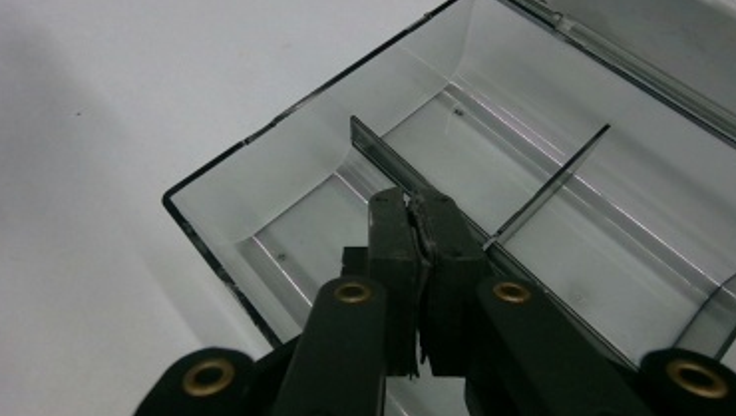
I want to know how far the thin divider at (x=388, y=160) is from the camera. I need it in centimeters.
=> 14.2 cm
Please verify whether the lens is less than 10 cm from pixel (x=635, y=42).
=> no
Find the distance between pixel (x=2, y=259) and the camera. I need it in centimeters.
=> 15.1 cm
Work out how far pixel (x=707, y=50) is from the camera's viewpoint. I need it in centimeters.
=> 18.5 cm
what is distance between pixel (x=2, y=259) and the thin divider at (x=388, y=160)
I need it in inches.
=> 5.5 in
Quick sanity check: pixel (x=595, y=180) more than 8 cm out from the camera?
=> yes
